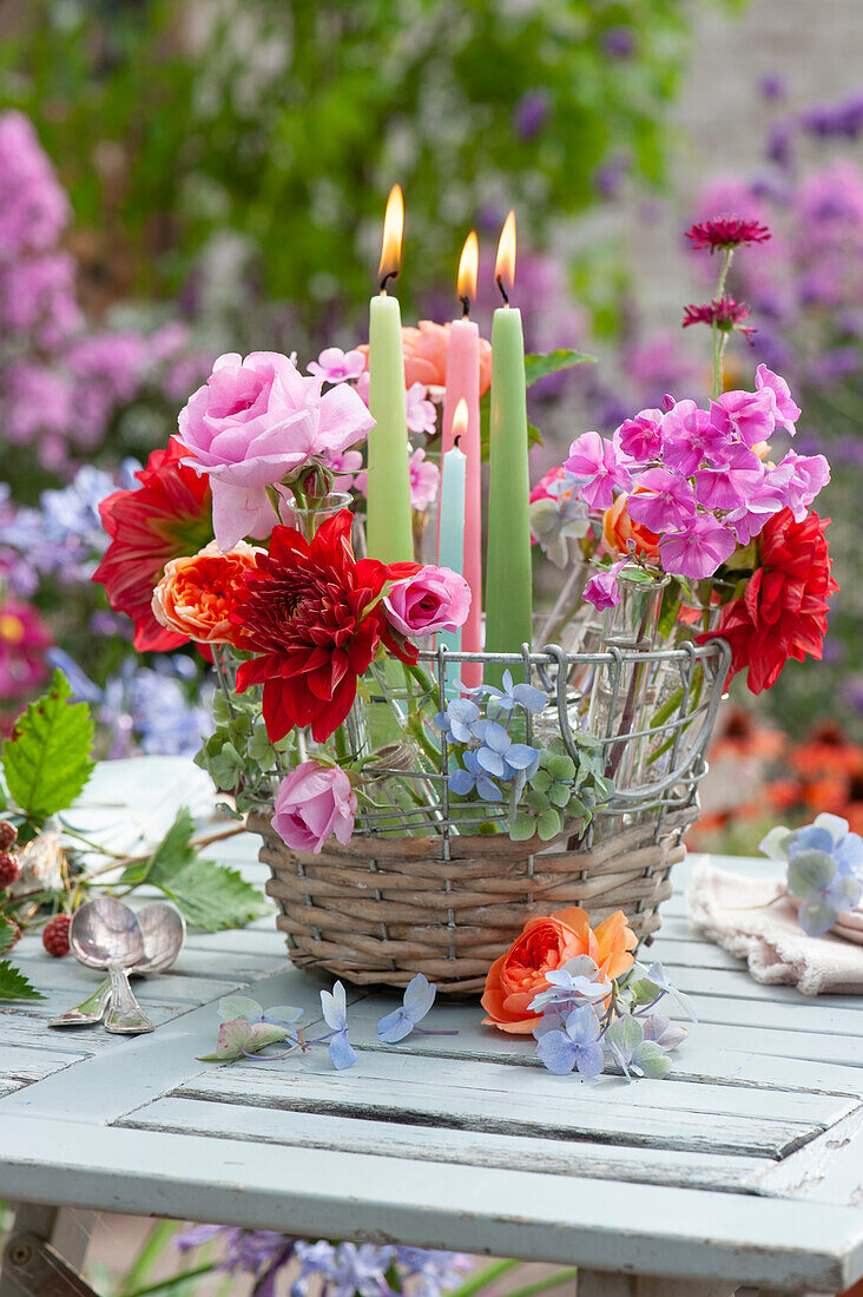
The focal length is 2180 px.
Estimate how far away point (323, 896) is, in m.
1.19
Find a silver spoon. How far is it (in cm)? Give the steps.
Pixel: (155, 961)
Opposite edges: (72, 1026), (180, 915)
Apparent size = √((180 - 72)² + (1026 - 915)²) = 155 px
True size ≈ 9.1 cm
Distance = focal length · true size / apparent size = 2180 · 9.1 / 155 = 128.0 cm
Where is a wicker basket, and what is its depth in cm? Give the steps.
Pixel: (493, 870)
Opposite edges: (295, 960), (716, 715)
Apparent size = √((716 - 295)² + (960 - 715)²) = 487 px
True size ≈ 26.3 cm
Distance = focal length · true size / apparent size = 2180 · 26.3 / 487 = 117.7 cm
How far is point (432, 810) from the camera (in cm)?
114.8
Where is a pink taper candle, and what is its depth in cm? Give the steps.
Pixel: (470, 449)
Opposite edges: (466, 238), (474, 686)
Apparent size = √((474 - 466)² + (686 - 238)²) = 448 px
True size ≈ 25.1 cm
Distance = focal length · true size / apparent size = 2180 · 25.1 / 448 = 122.1 cm
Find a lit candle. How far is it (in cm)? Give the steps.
Pixel: (509, 476)
Opposite edges: (498, 678), (513, 211)
Apparent size = √((513 - 498)² + (678 - 211)²) = 467 px
True size ≈ 25.4 cm
Distance = focal length · true size / apparent size = 2180 · 25.4 / 467 = 118.6 cm
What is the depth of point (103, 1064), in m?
1.12
